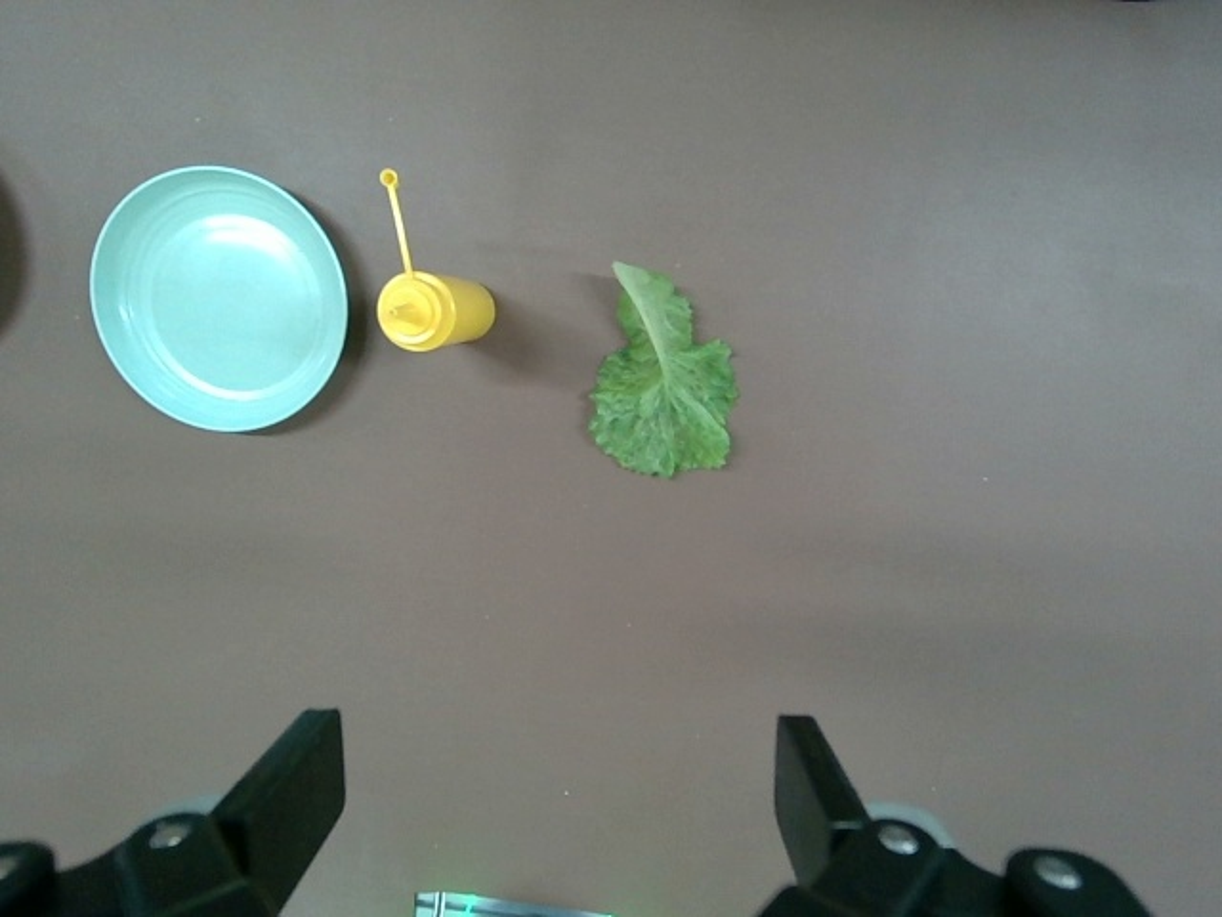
Which way, right or left in the camera view, would the green lettuce leaf need to slide to close the horizontal gap with the yellow squeeze bottle at (426, 310)?
A. right
B. left
B. left

If the yellow squeeze bottle at (426, 310) were knocked straight sideways toward the farther of the photo's left and right edges, which edge would it head for, left or right?
A. right
B. left
A. right

